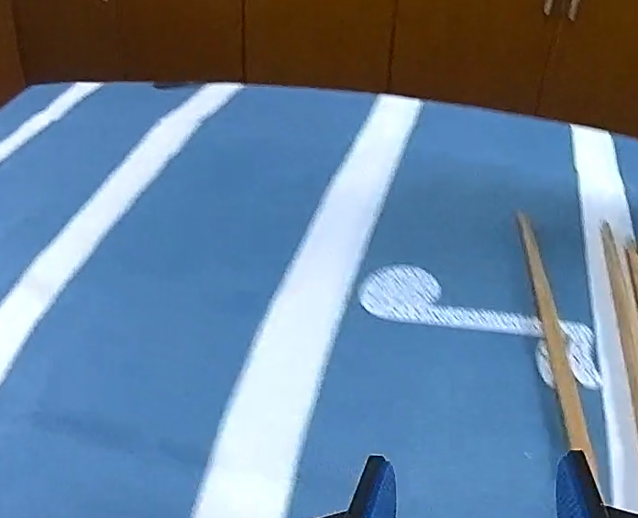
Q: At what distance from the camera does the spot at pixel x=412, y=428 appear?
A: 184 mm
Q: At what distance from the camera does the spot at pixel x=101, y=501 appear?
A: 167 mm
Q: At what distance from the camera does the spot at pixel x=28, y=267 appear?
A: 262 mm
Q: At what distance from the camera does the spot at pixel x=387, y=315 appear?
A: 227 mm
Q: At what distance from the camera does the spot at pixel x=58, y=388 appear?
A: 205 mm
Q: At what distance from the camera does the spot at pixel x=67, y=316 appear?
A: 234 mm
